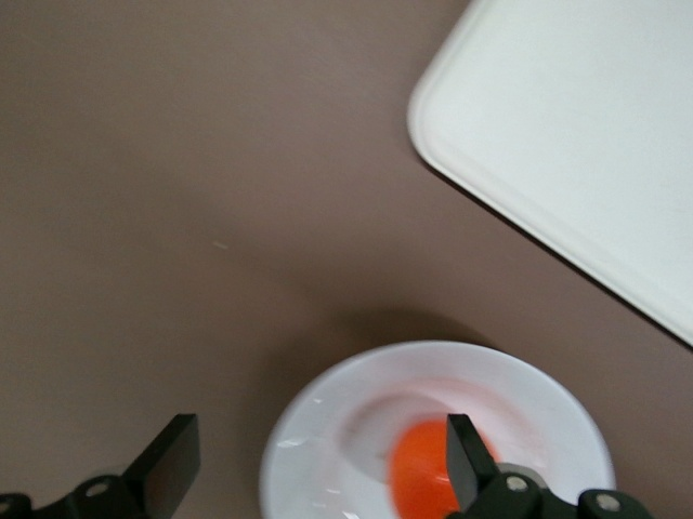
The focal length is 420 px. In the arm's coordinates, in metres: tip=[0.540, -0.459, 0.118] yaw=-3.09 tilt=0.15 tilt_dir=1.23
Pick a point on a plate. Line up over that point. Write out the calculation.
Plate: pixel (332, 438)
Where the gripper would land: (345, 312)
Gap right in the picture ≈ -0.011 m
Gap up in the picture ≈ -0.089 m
Picture right, in the arm's axes = (cos(yaw), sin(yaw)) = (cos(-3.09), sin(-3.09)) = (-0.999, -0.052)
Picture up, in the arm's axes = (-sin(yaw), cos(yaw)) = (0.052, -0.999)
Move = gap right × picture right + gap up × picture up = -0.011 × (-0.999, -0.052) + (-0.089) × (0.052, -0.999) = (0.006, 0.089) m
New position = tip + move = (0.540, -0.459) + (0.006, 0.089) = (0.546, -0.370) m
Distance to move = √(0.006² + 0.089²) = 0.089 m
Lined up before the move (within 0.02 m)? 0.089 ≥ 0.02, so no
